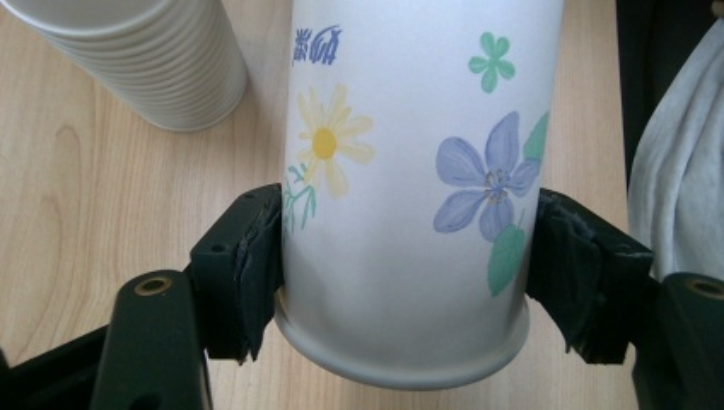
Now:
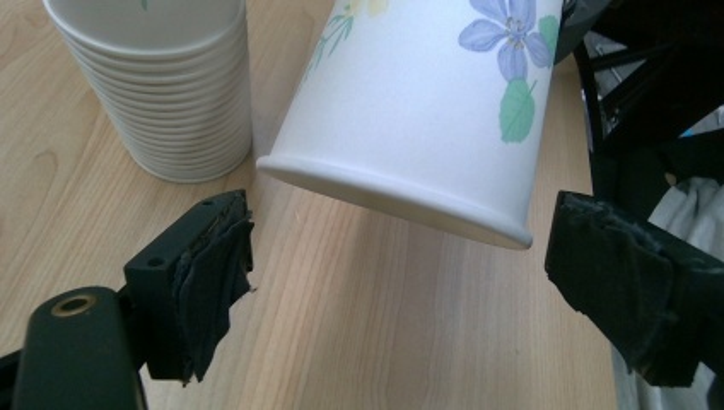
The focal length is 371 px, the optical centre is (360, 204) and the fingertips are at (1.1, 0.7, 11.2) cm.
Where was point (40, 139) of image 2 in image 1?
[52, 115]
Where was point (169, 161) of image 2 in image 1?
[176, 116]
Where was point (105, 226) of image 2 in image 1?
[139, 186]
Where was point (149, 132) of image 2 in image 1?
[147, 96]
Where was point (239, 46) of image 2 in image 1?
out of view
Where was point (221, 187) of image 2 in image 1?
[229, 127]
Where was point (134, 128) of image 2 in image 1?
[132, 95]
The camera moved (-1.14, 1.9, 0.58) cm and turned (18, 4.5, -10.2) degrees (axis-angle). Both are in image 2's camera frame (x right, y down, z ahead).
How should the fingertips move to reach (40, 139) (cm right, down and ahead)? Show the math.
Match in image 1: (52, 115)
Lens distortion: small
Corrected for the turn = (52, 115) rotated by (-18, -4.5, 10.2) degrees = (28, 174)
Disparity in y = 174 - 139 = 35 px
Pixels from centre = 174 - 204 = -30 px
Depth = (focal length * move down - pixels from centre * move ahead) / disparity = (371 * 1.9 - (-30) * 0.58) / 35 = (704.9 - (-17.4)) / 35 = 722.3 / 35 = 20.6 cm
Right of the camera: about -18.0 cm
Down from the camera: about -3.6 cm
From the fingertips = (right, down, depth) - fingertips = (-18.0, -3.6, 20.6) - (1.1, 0.7, 11.2) = (-19.1, -4.3, 9.4) cm
Between the fingers? no
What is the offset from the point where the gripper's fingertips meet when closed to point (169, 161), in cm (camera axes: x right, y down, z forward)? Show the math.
Match in image 1: (176, 116)
Lens distortion: small
Corrected for the turn = (176, 116) rotated by (-18, -4.5, 10.2) degrees = (155, 199)
Disparity in y = 199 - 161 = 38 px
Pixels from centre = 199 - 204 = -5 px
Depth = (focal length * move down - pixels from centre * move ahead) / disparity = (371 * 1.9 - (-5) * 0.58) / 38 = (704.9 - (-2.9)) / 38 = 707.8 / 38 = 18.6 cm
Right of the camera = (x - centre x) * depth / focal length = (169 - 360) * 18.6 / 371 = -9.6 cm
Down from the camera = (y - centre y) * depth / focal length = (161 - 204) * 18.6 / 371 = -2.2 cm
From the fingertips = (right, down, depth) - fingertips = (-9.6, -2.2, 18.6) - (1.1, 0.7, 11.2) = (-10.7, -2.9, 7.4) cm
Between the fingers? no
